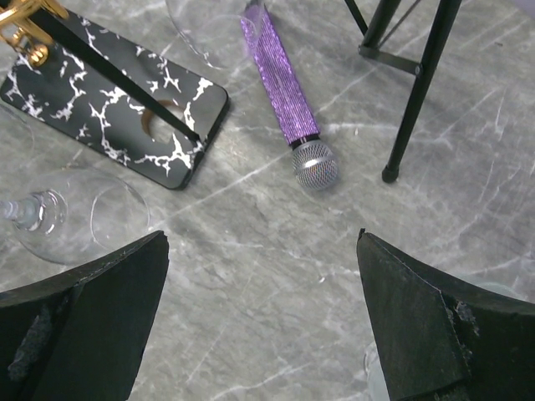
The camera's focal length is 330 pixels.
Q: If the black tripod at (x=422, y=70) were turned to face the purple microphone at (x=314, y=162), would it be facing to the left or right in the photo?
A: left
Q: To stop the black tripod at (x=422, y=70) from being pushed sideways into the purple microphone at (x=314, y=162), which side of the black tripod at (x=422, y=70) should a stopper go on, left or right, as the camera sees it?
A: left
